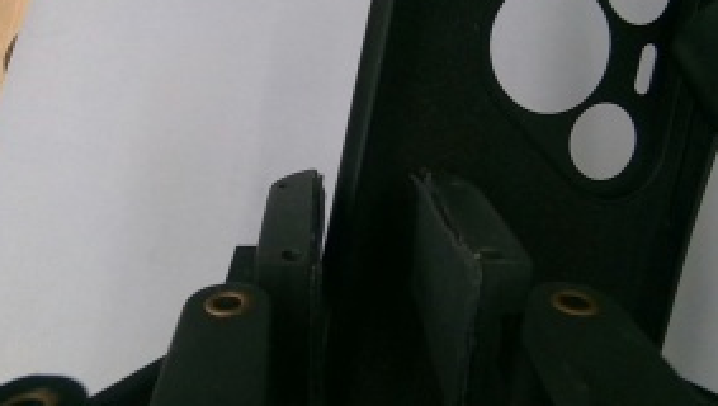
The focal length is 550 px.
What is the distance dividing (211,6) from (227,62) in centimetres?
4.3

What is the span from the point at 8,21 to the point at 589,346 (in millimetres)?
481

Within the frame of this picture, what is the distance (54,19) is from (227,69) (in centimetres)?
15.5

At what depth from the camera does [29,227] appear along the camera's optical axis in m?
0.31

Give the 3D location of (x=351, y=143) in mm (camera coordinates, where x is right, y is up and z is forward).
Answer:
(-2, 12, 110)

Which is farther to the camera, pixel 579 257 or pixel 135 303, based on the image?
pixel 135 303

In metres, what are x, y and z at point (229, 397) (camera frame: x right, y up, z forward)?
(-0.014, -0.020, 0.057)

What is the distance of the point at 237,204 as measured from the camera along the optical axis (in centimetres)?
27.7

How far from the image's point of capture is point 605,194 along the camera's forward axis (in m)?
0.13

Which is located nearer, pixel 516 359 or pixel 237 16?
pixel 516 359

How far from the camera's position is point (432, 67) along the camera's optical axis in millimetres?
111

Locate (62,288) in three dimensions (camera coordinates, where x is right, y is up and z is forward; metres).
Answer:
(-0.166, -0.048, 0.295)

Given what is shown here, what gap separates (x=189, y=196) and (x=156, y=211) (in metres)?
0.02

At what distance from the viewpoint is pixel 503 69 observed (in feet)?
0.84

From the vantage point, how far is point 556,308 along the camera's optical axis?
0.237 feet

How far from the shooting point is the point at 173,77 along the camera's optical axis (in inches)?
12.27

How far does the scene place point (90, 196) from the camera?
0.31 metres

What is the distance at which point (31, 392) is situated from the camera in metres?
0.06

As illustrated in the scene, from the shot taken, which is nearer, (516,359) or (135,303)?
(516,359)

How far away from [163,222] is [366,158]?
0.21 meters

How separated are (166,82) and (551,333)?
0.962ft

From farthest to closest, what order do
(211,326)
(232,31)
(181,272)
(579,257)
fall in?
(232,31) → (181,272) → (579,257) → (211,326)

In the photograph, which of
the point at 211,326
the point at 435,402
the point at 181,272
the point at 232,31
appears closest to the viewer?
the point at 211,326
